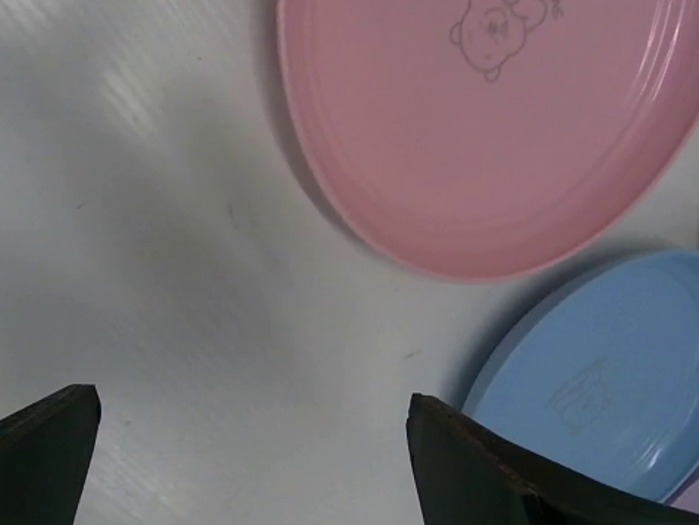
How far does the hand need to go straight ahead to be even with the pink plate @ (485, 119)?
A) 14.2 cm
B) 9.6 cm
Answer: A
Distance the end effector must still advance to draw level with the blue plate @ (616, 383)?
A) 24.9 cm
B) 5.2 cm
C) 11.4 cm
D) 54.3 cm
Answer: C
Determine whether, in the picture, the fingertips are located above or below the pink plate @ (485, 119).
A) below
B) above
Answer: A
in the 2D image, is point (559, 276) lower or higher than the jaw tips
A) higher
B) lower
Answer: A
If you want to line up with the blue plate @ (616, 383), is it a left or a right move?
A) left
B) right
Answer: B
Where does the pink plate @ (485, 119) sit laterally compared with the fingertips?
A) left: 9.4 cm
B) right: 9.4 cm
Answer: B
